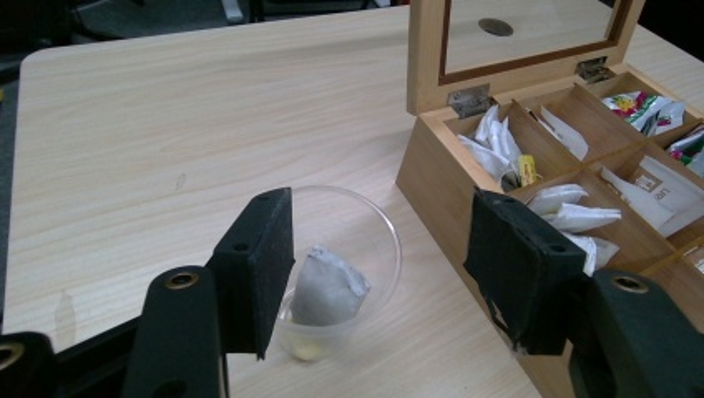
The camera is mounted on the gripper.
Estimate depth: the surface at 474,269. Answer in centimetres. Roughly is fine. About 10 cm.
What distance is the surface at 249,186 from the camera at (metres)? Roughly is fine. About 0.29 m.
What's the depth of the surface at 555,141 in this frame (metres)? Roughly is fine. About 0.25 m.
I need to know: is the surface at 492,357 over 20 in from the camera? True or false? False.
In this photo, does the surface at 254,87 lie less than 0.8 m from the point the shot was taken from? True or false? True.
